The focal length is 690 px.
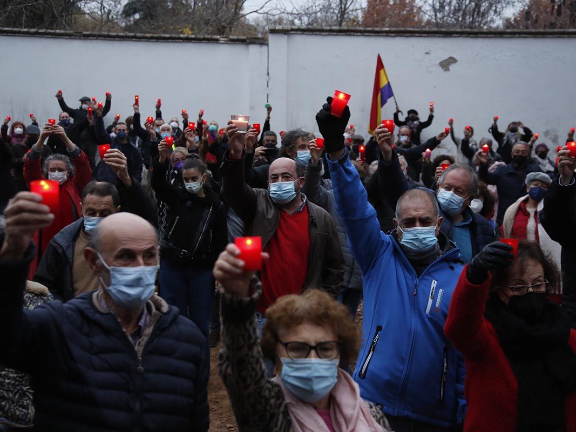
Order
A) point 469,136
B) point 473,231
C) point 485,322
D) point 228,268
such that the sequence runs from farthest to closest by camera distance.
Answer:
point 469,136 → point 473,231 → point 485,322 → point 228,268

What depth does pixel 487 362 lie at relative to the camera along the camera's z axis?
3.35m

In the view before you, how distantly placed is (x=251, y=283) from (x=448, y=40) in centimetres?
1673

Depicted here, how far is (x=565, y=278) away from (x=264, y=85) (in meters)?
13.9

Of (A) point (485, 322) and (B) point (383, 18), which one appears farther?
(B) point (383, 18)

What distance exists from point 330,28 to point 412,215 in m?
14.5

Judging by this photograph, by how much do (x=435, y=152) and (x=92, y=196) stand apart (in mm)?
14157

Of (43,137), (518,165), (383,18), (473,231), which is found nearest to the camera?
(473,231)

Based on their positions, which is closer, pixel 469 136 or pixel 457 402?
pixel 457 402

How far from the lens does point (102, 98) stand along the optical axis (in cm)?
1796

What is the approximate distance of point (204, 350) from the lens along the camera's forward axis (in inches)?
116

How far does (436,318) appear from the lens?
3.70m

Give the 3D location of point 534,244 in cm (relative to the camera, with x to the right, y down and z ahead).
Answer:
(129, 15, 360)

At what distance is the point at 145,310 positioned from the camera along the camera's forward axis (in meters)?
2.94

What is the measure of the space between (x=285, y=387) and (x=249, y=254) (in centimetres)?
76

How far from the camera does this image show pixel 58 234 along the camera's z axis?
4.52 meters

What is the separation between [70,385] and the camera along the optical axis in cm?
262

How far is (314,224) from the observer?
5.46 meters

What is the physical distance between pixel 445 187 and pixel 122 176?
240 cm

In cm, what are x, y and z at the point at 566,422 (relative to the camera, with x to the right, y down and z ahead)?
(134, 99, 332)

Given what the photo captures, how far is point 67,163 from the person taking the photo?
246 inches

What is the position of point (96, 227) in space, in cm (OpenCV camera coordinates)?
(-83, 5, 301)

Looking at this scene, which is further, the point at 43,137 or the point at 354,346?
the point at 43,137
